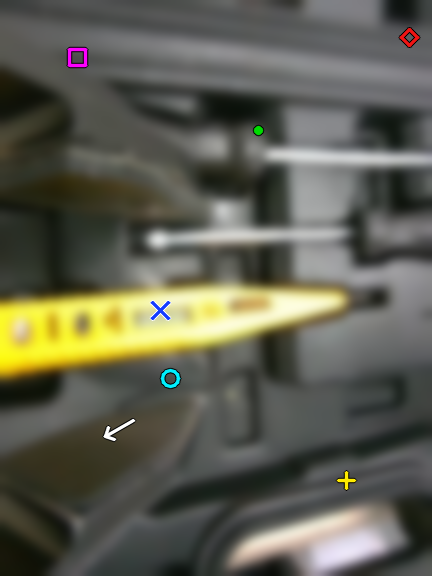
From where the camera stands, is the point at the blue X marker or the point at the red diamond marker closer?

the point at the blue X marker

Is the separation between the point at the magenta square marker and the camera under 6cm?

no

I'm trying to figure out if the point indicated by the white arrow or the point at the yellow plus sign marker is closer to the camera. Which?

the point indicated by the white arrow

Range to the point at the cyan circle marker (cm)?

11.6cm

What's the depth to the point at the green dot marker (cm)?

11.7cm

